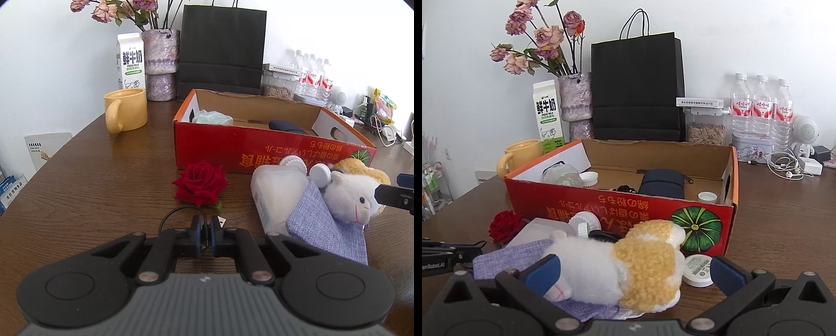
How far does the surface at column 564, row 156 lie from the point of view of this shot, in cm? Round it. Approximately 46cm.
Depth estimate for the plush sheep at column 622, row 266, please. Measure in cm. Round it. Approximately 15cm.
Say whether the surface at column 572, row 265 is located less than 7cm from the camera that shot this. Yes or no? No.
